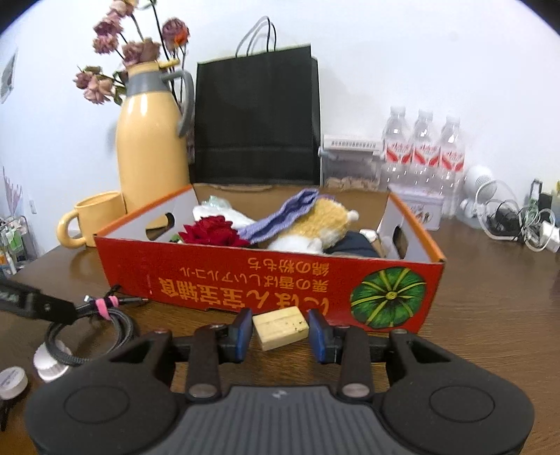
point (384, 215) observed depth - 14.5 inches
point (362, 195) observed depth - 14.4 inches
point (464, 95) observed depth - 15.2 inches
